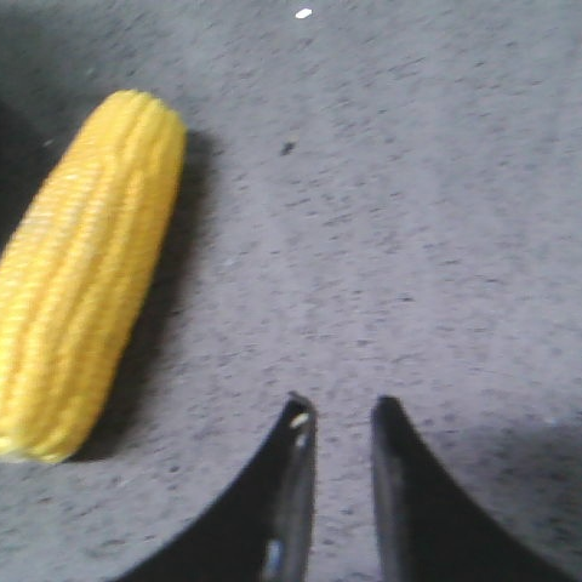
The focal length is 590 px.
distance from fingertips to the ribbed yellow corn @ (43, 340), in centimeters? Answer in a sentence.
The gap between the jaw tips and the ribbed yellow corn @ (43, 340) is about 13 cm.
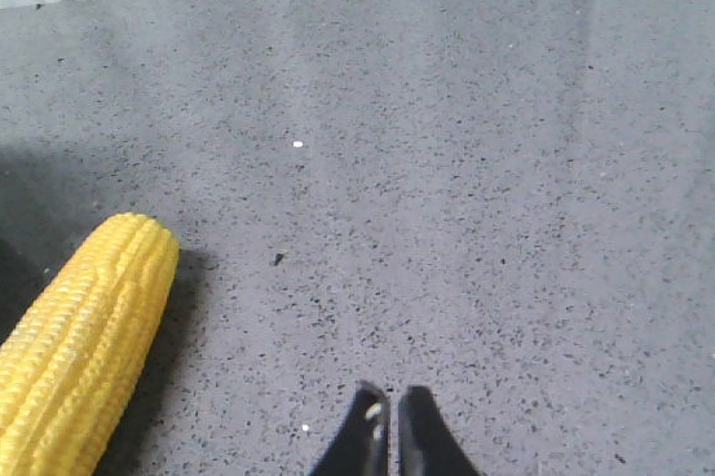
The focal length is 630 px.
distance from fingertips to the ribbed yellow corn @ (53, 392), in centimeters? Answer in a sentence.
The gap between the jaw tips and the ribbed yellow corn @ (53, 392) is about 16 cm.
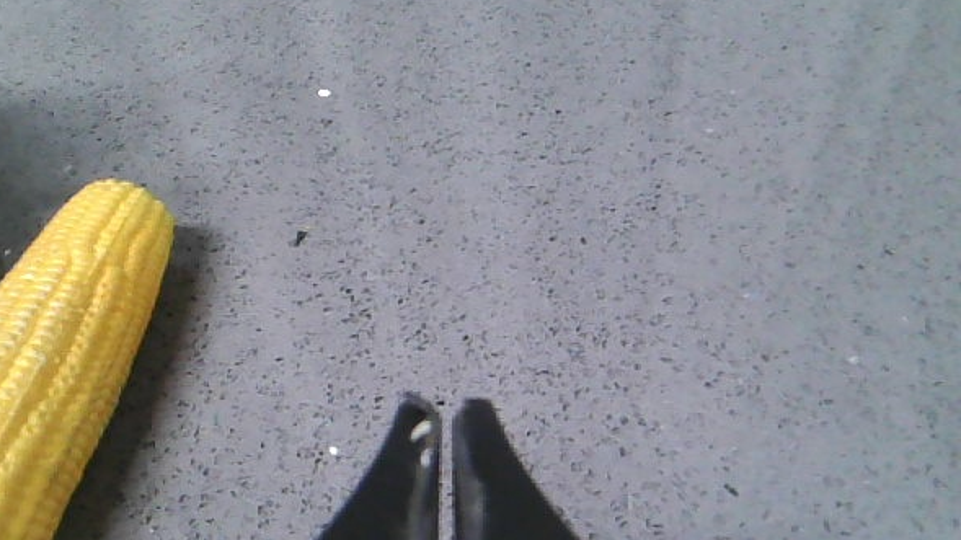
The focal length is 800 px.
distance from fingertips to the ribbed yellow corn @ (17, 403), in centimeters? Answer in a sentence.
The gap between the jaw tips and the ribbed yellow corn @ (17, 403) is about 16 cm.
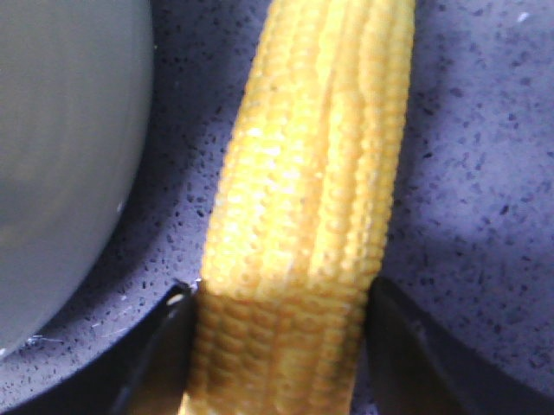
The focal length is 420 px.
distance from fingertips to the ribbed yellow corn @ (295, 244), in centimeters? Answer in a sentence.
The gap between the jaw tips and the ribbed yellow corn @ (295, 244) is about 3 cm.
